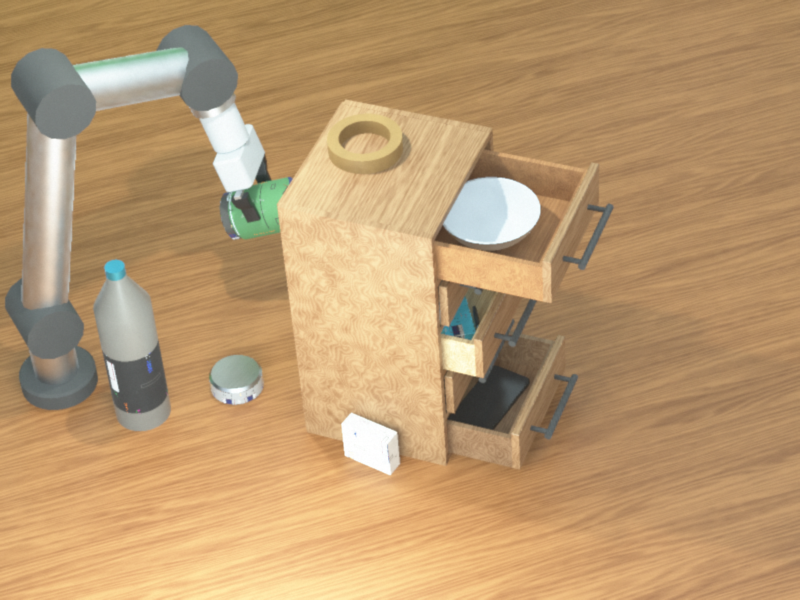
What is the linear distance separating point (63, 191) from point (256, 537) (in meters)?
0.59

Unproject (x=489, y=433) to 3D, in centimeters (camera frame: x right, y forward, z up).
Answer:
(13.5, 328.1, -20.1)

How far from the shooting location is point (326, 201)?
309.5 centimetres

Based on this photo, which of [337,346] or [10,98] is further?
[10,98]

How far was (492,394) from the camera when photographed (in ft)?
11.20

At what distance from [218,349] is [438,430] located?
45.8 cm

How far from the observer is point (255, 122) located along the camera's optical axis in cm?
398.5

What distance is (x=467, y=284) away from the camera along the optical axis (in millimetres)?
3083

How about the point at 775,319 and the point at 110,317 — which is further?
the point at 775,319

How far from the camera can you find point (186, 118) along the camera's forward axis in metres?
4.01

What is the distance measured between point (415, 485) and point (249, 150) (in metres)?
0.59

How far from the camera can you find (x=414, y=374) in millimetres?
3225

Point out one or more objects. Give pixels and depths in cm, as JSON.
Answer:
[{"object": "bowl", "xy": [492, 214], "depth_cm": 317.9}]

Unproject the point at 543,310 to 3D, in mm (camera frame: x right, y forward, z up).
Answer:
(235, 3578, -17)

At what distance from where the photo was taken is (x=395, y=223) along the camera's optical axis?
10.011 feet

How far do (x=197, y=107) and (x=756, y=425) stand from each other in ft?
3.24

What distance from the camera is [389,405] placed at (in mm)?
3293

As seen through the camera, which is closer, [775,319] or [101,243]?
[775,319]
